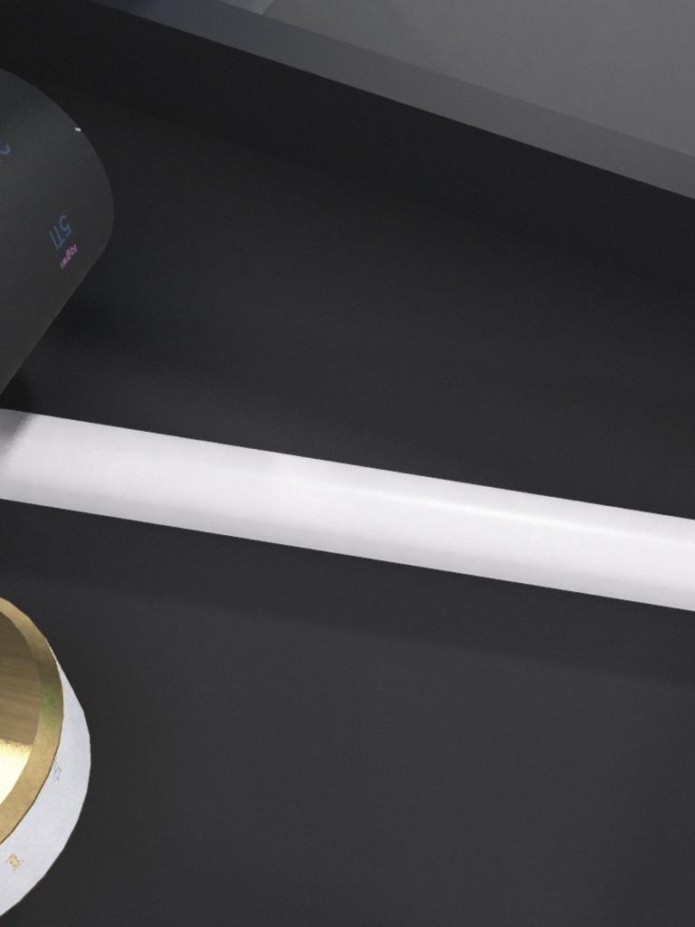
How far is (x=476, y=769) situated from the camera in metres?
0.367

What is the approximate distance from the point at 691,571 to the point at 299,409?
0.119 meters

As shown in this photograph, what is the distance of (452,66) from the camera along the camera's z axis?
39.1cm

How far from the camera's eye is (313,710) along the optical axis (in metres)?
0.368

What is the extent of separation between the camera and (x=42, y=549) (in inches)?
14.69

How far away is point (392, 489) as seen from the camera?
351mm

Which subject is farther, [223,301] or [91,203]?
[223,301]

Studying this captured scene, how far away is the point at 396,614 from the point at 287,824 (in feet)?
0.218

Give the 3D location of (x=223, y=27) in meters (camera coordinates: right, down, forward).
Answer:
(-0.030, -0.106, 0.315)

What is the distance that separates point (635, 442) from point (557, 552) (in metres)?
0.050

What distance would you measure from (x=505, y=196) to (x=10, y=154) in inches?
5.24

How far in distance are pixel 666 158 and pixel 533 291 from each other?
0.252ft

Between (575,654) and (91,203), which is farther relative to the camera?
(575,654)

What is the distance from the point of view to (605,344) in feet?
1.245

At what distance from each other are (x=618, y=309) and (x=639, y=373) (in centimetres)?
2.0

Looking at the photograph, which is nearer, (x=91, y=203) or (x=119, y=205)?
(x=91, y=203)

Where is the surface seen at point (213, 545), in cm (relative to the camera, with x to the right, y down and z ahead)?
(-3.9, 2.4, 37.3)

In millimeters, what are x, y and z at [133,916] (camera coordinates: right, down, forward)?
(-60, 127, 362)

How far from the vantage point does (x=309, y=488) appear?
0.350m

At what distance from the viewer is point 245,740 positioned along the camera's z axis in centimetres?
36.8

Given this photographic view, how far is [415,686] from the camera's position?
0.369 metres
